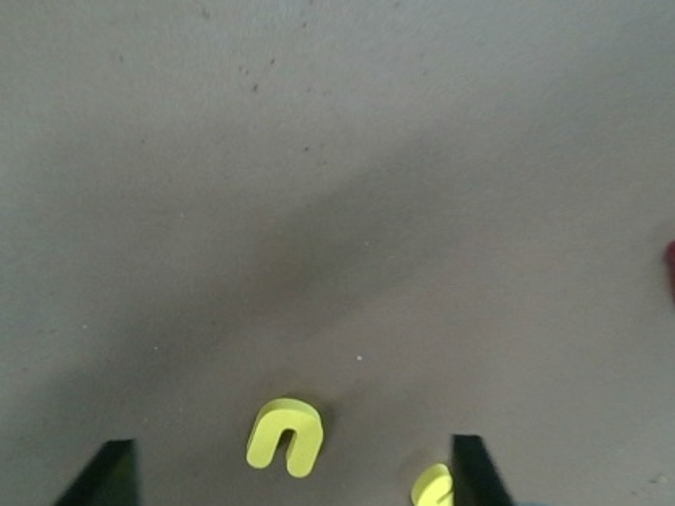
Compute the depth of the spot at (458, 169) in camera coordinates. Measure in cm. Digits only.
21.0
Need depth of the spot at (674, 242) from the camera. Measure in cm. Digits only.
22.7
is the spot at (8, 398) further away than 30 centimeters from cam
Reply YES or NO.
NO
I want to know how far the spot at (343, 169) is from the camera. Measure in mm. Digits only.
205
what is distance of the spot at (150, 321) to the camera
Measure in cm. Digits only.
21.0
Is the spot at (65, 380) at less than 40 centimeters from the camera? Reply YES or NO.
YES
